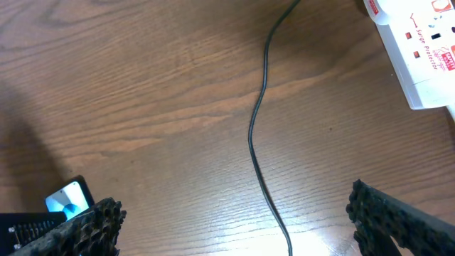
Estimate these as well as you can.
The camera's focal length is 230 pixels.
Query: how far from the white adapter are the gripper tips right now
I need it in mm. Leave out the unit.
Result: 287
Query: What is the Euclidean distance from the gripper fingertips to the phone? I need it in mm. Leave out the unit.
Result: 354
